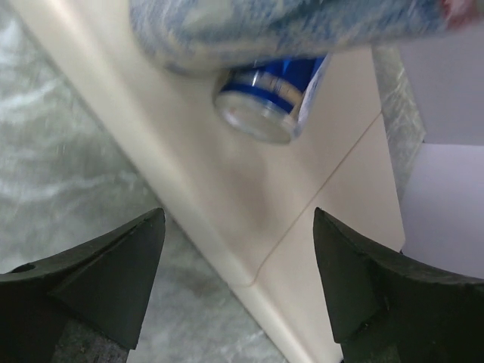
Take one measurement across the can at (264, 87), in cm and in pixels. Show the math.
True span ~ 4.6 cm
Endpoints: (229, 74), (310, 104)
Apparent span = sqrt((310 - 229)**2 + (104 - 74)**2) = 86 px
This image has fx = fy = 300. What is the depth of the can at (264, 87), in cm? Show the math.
Distance from the camera = focal length * true span / apparent span = 300 * 4.6 / 86 = 16.0 cm
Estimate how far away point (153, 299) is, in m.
0.201
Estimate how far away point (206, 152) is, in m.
0.181
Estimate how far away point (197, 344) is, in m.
0.234
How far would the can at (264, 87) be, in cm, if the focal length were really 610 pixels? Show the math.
Distance from the camera = focal length * true span / apparent span = 610 * 4.6 / 86 = 32.6 cm
